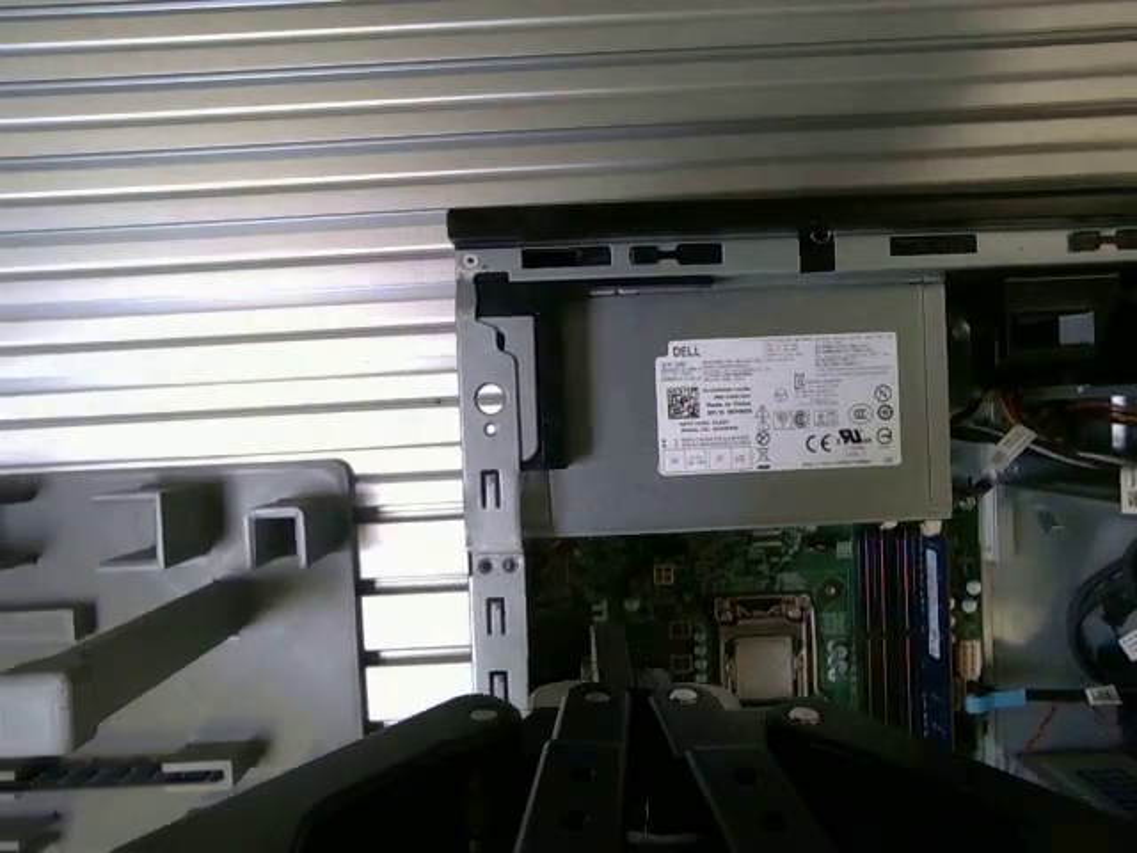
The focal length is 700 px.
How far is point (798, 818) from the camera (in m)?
0.08
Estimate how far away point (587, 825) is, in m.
0.08
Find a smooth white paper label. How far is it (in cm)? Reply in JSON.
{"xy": [800, 400], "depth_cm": 22.4}
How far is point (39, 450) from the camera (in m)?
0.38
